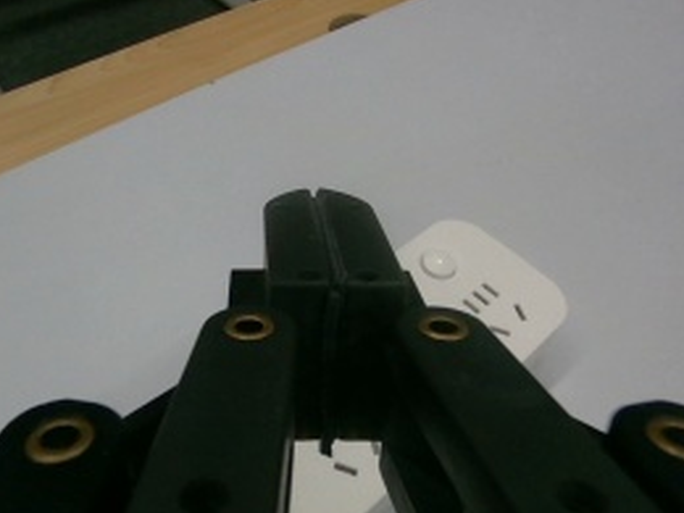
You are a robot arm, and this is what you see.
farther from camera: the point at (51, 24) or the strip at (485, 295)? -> The point at (51, 24)
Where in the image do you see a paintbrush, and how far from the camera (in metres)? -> I don't see a paintbrush.
